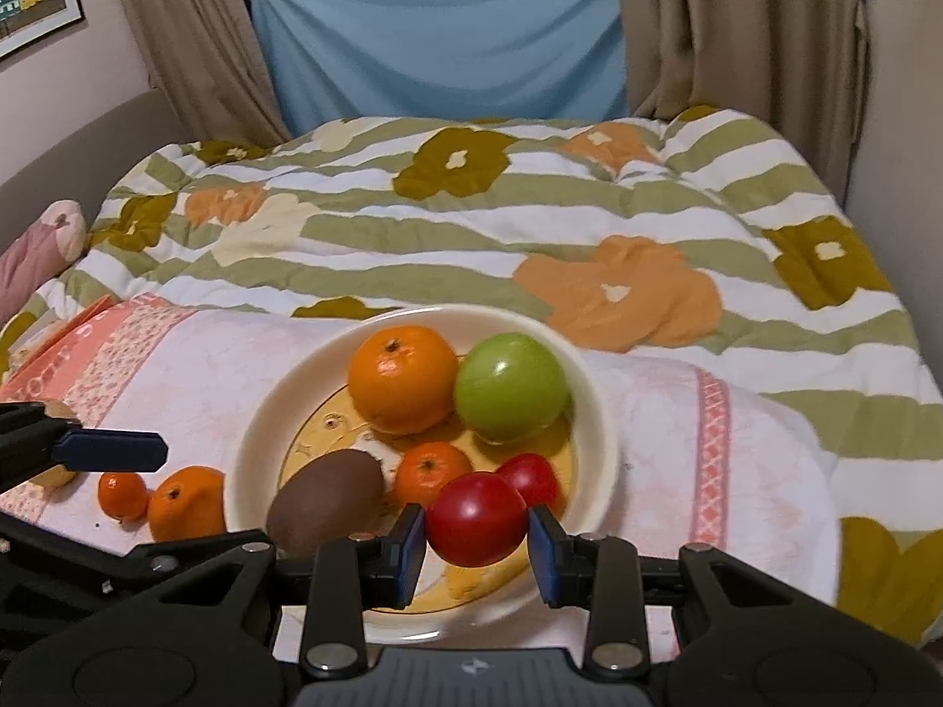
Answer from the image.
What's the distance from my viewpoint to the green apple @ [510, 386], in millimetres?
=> Close to 225 millimetres.
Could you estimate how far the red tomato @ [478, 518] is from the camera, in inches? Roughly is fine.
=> It's about 5 inches away.
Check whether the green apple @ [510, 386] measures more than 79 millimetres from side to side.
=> No
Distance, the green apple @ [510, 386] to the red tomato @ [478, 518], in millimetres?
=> Estimated: 101 millimetres.
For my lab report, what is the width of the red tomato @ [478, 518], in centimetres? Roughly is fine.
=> The red tomato @ [478, 518]: about 3 centimetres.
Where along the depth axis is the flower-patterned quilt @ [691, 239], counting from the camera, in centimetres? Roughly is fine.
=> About 62 centimetres.
